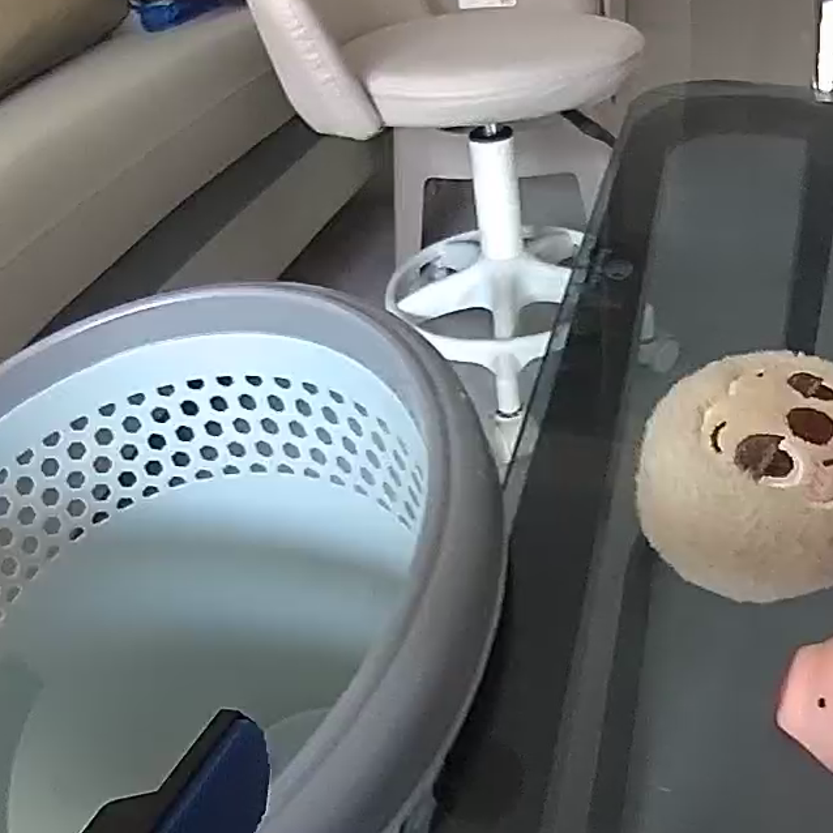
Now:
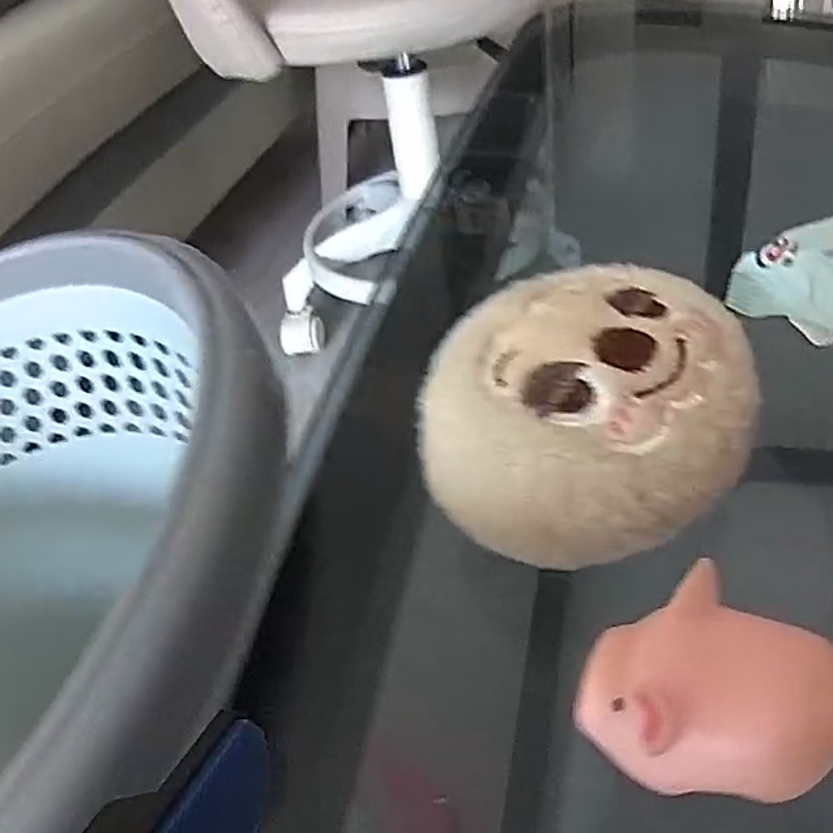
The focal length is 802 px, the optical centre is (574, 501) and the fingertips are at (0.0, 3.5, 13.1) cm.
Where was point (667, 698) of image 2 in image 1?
out of view
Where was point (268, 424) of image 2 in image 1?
[491, 480]
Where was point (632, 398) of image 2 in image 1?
[821, 466]
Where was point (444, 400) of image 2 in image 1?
[669, 461]
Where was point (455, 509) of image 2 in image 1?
[676, 553]
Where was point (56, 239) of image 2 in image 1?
[228, 287]
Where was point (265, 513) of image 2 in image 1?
[496, 560]
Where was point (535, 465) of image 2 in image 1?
[753, 516]
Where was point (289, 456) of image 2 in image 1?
[504, 509]
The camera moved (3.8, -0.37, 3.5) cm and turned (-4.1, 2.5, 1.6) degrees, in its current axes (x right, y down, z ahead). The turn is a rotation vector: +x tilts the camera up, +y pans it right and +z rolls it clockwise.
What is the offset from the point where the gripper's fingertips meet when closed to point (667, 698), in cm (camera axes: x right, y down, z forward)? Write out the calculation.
In image 1: out of view, so can't triangulate
Depth by eye ≈ 12.5 cm
Right of the camera = (x - centre x) * depth / focal length = (667 - 574) * 12.5 / 802 = 1.4 cm
Down from the camera = (y - centre y) * depth / focal length = (698 - 501) * 12.5 / 802 = 3.1 cm
From the fingertips = (right, down, depth) - fingertips = (1.4, 3.1, 12.5) - (0.0, 3.5, 13.1) = (1.4, -0.4, -0.6) cm
Between the fingers? yes
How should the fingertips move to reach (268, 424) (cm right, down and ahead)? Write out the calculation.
In image 1: (491, 480)
Lens distortion: too large to triangulate
Depth by eye ≈ 17.0 cm
Right of the camera ≈ -6.9 cm
Down from the camera ≈ -1.7 cm
From the fingertips = (right, down, depth) - fingertips = (-6.9, -1.7, 17.0) - (0.0, 3.5, 13.1) = (-6.9, -5.2, 3.9) cm
Between the fingers? no
